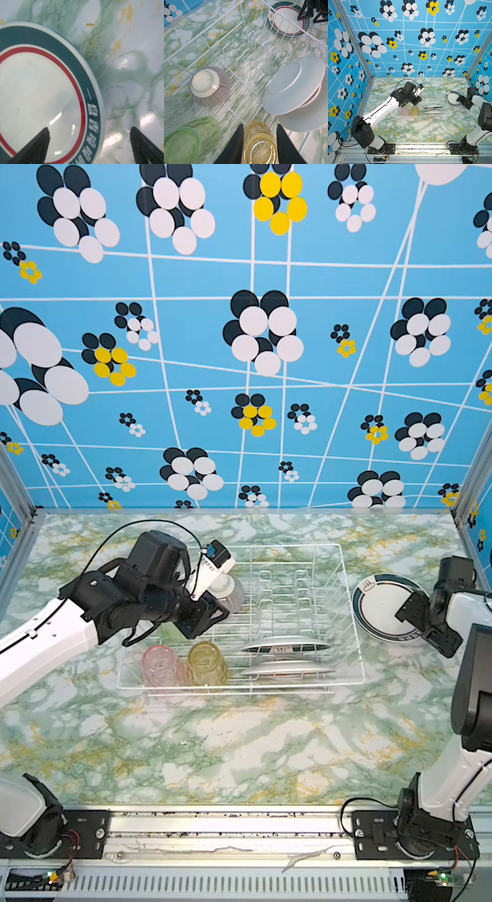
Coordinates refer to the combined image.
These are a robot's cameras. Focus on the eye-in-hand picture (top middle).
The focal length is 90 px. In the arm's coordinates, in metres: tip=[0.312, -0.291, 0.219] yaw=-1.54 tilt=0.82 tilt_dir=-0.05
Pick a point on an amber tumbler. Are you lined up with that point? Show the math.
Amber tumbler: pixel (259, 147)
Going straight down, the gripper lands at: (252, 117)
Offset right in the image ≈ 0.011 m
Offset up in the image ≈ -0.043 m
Image right, in the arm's axes = (cos(yaw), sin(yaw)) = (cos(-1.54), sin(-1.54)) = (0.031, -1.000)
Image up, in the arm's axes = (-sin(yaw), cos(yaw)) = (1.000, 0.031)
Move = offset right × image right + offset up × image up = 0.011 × (0.031, -1.000) + (-0.043) × (1.000, 0.031) = (-0.043, -0.012) m
Target = tip + move = (0.312, -0.291) + (-0.043, -0.012) = (0.269, -0.303) m
Distance to move = √((-0.043)² + (-0.012)²) = 0.045 m
Lined up (within 0.02 m)? 0.045 ≥ 0.02, so no
